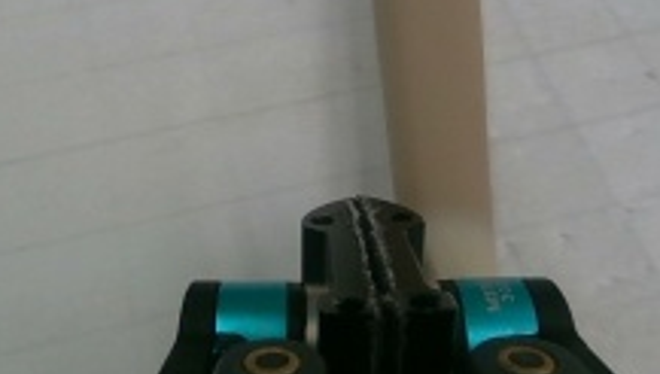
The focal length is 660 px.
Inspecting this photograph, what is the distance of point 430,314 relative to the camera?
70 millimetres

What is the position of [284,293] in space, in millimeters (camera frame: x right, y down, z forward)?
(-5, 13, 77)

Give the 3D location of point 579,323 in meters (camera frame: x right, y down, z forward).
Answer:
(0.044, 0.024, 0.118)

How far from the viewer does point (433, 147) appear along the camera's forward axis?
0.358 feet

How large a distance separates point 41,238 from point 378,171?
2.60 inches

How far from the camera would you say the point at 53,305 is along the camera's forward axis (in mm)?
114

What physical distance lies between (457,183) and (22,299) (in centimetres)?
7.8

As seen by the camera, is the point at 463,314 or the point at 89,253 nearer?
the point at 463,314

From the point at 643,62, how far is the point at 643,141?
0.87 inches

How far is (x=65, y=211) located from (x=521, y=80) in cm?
9.9

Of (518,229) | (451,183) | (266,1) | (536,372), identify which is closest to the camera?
(536,372)

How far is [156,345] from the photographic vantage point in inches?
4.38

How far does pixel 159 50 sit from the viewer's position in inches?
5.77

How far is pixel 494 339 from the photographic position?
0.238 ft

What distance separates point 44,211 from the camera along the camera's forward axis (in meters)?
0.12

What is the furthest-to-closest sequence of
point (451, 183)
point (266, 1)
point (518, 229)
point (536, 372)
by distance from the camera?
point (266, 1) > point (518, 229) > point (451, 183) > point (536, 372)

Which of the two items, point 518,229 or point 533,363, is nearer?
point 533,363

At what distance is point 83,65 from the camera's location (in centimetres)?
14.3

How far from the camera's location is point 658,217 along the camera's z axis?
13.1cm

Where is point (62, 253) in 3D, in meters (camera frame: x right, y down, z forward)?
(-0.050, 0.012, 0.119)

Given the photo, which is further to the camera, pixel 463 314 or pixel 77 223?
pixel 77 223
